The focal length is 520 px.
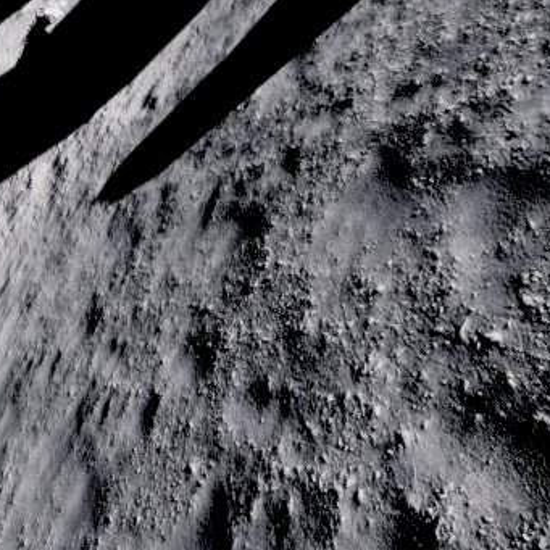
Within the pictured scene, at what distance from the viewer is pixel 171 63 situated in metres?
17.1

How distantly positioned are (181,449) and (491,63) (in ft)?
17.3

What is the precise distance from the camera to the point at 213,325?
6.61 metres

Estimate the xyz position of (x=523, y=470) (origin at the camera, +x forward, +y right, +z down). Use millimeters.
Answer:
(2961, 1477, 1164)

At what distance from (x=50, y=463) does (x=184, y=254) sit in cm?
376

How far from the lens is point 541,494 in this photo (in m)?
2.82

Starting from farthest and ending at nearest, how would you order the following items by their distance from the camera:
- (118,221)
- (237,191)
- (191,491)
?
(118,221)
(237,191)
(191,491)

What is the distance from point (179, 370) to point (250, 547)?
285 cm

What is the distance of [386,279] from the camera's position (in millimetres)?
4783

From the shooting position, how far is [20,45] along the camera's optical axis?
30.3m

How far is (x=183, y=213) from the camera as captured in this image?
31.8ft

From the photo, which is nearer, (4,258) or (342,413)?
(342,413)

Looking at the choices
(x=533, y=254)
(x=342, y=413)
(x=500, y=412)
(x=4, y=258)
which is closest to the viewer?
(x=500, y=412)

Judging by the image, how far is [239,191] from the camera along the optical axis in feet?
28.0

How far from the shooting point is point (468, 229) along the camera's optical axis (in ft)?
14.4

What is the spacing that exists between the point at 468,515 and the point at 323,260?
318 cm

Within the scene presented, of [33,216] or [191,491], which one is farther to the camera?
[33,216]

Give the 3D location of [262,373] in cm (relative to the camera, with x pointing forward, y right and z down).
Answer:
(532, -13, 104)

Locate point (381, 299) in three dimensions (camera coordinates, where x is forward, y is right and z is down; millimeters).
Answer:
(4679, 976, 233)

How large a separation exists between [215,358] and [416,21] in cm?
544

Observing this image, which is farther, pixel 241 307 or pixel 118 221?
pixel 118 221

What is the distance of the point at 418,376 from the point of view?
3.89 m

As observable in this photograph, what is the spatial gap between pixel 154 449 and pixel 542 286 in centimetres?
446
